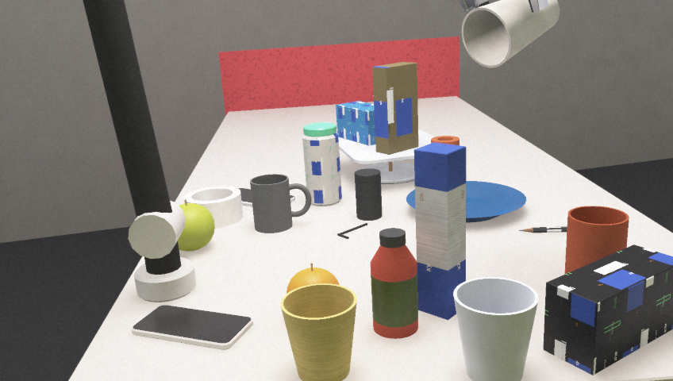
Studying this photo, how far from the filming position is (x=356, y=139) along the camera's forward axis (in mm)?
1388

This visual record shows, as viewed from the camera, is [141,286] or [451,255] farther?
[141,286]

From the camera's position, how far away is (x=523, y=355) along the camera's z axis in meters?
0.627

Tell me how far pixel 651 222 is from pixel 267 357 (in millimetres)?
686

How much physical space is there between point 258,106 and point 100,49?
1.525m

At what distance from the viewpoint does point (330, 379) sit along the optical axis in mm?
652

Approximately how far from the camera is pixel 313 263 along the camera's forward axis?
0.956 meters

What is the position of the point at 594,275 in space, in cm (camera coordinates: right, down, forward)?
(27.6, 9.1, 67.7)

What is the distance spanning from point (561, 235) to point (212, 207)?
1.929 ft

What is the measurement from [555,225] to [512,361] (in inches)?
18.67

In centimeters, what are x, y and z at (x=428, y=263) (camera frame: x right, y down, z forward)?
(11.1, 8.9, 76.6)

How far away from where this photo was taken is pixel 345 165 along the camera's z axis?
1.485 metres

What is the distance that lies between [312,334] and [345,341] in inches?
1.55

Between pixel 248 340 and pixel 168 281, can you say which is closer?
pixel 248 340

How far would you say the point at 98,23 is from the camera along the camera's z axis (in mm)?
764

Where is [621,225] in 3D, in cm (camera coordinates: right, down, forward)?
(35.3, 4.3, 78.5)

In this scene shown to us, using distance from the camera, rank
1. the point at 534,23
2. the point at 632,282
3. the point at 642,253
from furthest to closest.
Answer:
the point at 534,23 > the point at 642,253 > the point at 632,282

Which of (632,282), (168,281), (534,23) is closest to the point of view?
(632,282)

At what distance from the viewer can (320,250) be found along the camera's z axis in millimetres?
1002

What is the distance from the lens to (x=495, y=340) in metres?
0.610

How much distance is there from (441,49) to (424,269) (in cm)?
164.0

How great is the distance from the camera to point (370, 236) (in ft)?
3.437

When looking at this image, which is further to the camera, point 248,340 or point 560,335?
point 248,340
